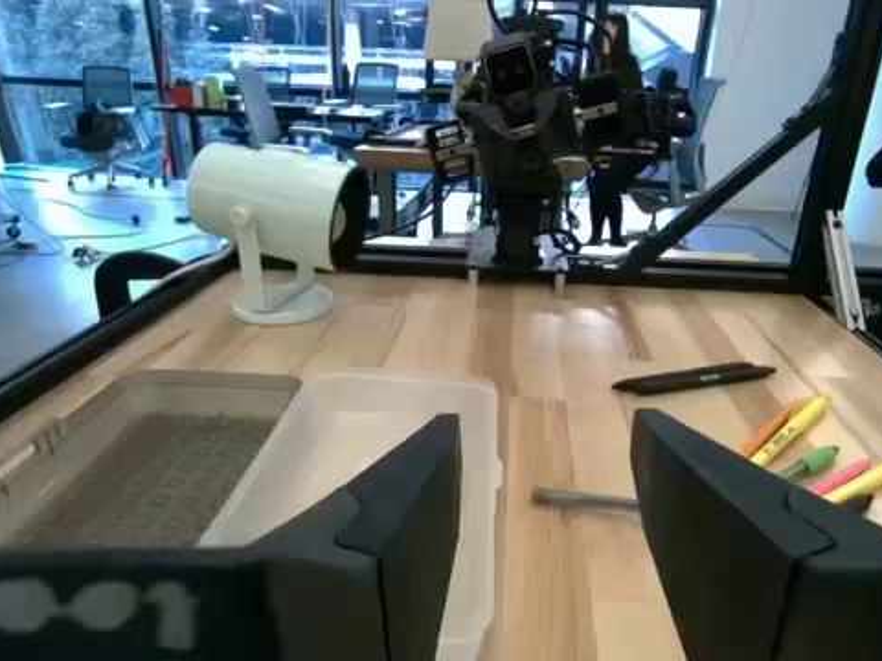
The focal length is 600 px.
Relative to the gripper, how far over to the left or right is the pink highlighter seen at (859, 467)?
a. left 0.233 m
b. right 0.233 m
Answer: b
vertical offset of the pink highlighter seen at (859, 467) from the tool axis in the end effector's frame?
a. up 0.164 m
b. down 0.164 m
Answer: b
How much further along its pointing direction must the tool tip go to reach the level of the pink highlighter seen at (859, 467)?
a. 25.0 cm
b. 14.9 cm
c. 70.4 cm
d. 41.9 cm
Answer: a
